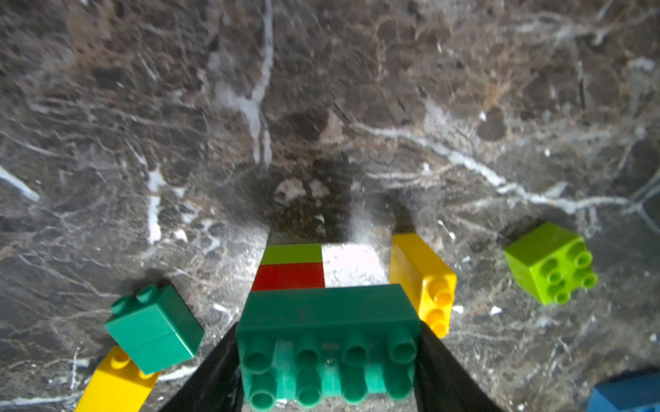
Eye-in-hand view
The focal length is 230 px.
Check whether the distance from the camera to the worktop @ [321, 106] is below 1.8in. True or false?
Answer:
false
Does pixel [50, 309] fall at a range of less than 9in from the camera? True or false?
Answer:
true
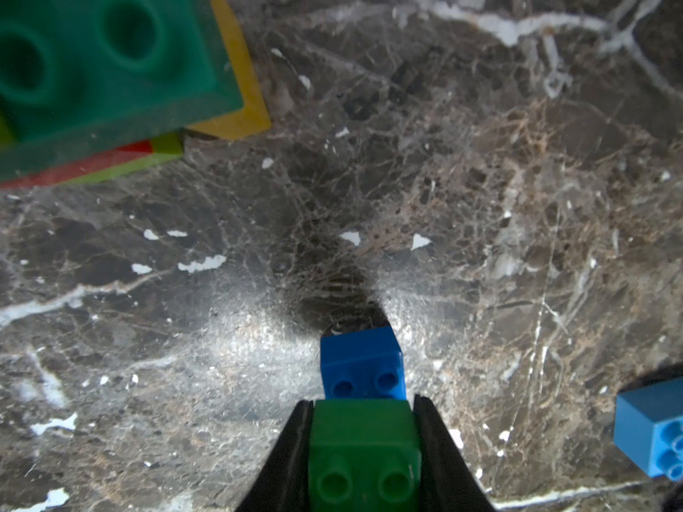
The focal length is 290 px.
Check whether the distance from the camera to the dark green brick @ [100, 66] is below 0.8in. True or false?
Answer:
false
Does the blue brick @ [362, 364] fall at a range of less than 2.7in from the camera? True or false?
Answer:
false
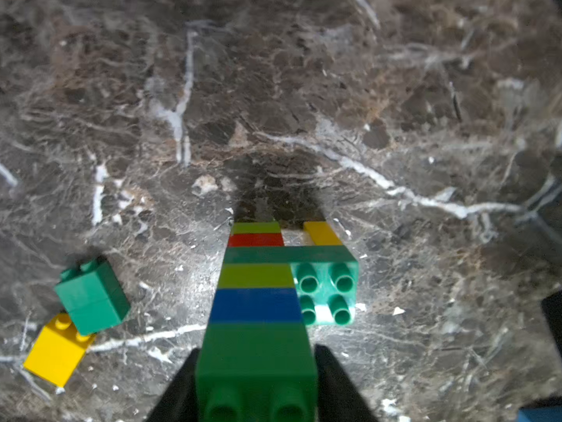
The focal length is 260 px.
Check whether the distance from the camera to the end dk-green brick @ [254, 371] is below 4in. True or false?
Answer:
true
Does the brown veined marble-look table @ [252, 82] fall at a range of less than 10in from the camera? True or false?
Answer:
true
